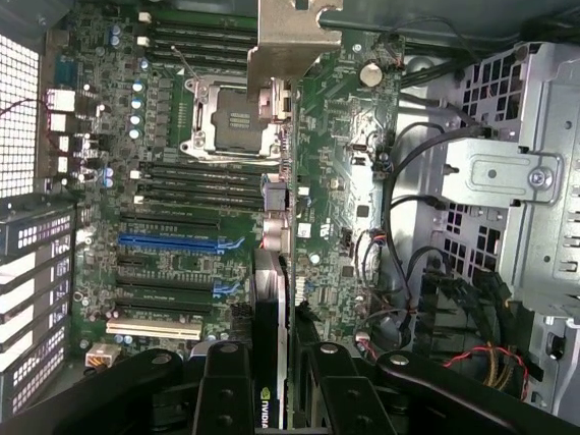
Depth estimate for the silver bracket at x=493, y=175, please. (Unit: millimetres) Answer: 292 millimetres or so.
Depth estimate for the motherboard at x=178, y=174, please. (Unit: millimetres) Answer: 362 millimetres or so.
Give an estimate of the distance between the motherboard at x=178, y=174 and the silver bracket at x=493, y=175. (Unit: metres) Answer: I get 0.253 metres.
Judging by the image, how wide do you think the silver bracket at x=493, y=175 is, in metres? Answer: Somewhere near 0.048 metres.
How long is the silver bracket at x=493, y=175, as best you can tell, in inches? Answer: Approximately 3.3 inches.
